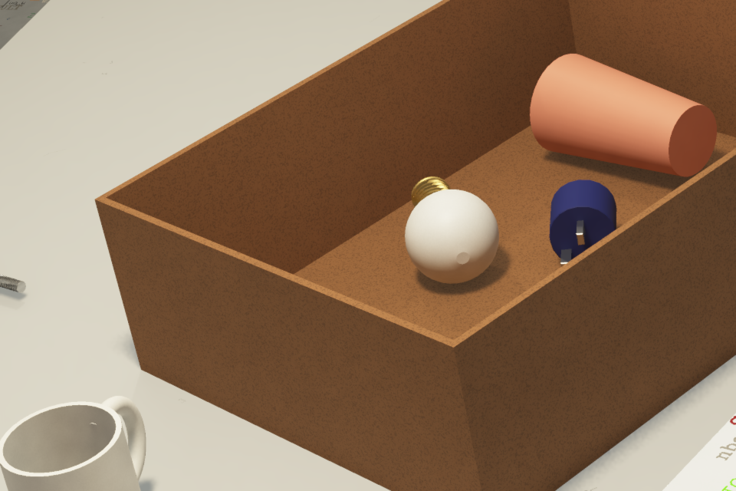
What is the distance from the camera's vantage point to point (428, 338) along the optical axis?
1.200 meters

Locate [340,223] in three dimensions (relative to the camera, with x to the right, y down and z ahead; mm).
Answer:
(-18, -14, 1530)

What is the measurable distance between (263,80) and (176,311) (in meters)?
0.422

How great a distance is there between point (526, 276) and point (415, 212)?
79mm

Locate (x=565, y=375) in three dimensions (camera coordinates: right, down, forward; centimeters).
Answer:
(10.3, 6.8, 125.3)

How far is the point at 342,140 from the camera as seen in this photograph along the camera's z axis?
4.962ft

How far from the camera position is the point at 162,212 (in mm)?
1426

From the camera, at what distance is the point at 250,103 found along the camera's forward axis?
5.724 ft

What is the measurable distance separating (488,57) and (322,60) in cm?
23.2

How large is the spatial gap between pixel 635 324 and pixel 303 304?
178 millimetres

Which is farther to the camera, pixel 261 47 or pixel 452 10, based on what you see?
pixel 261 47

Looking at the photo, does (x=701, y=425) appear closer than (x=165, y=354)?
Yes

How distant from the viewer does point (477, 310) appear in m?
1.437

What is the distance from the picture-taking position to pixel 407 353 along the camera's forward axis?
1221 mm

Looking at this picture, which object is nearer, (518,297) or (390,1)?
(518,297)

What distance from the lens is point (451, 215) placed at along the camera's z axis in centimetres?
143.5

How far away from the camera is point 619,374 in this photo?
1.284 m
